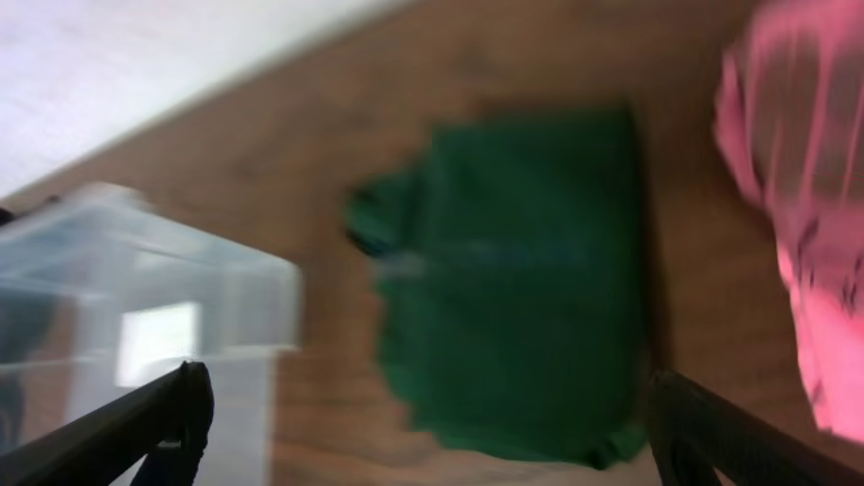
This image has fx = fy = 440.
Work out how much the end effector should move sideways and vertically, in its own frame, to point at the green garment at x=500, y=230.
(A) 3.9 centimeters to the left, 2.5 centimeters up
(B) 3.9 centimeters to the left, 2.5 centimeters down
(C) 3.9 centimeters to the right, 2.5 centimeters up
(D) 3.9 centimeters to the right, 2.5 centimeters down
D
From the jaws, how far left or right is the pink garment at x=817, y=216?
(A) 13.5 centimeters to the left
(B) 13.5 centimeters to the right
B
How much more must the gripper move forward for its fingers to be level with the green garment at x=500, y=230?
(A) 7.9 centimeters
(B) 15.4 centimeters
B
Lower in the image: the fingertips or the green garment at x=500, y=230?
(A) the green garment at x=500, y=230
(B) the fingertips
B
